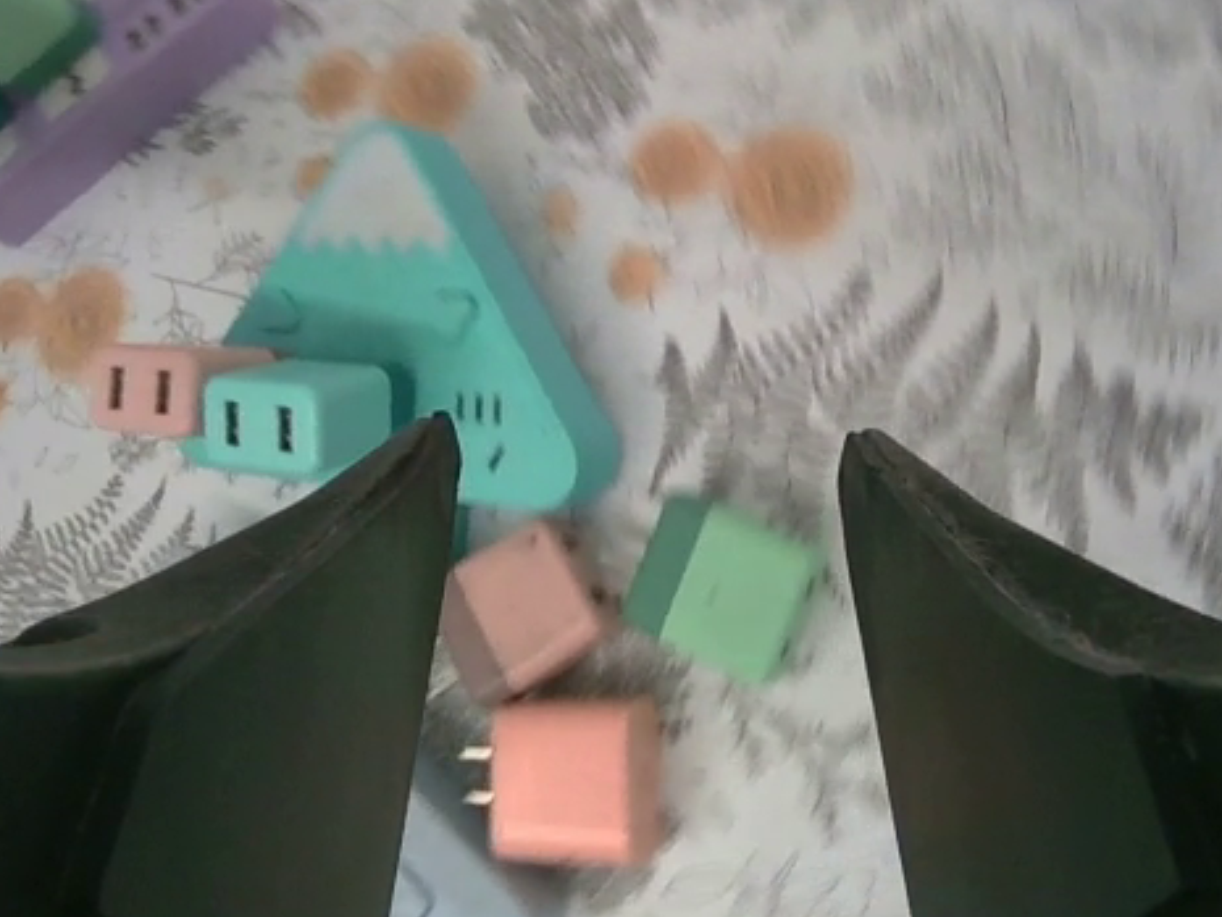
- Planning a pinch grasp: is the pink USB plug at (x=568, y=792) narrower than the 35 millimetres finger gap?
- no
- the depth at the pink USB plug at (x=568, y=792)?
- around 28.1 centimetres
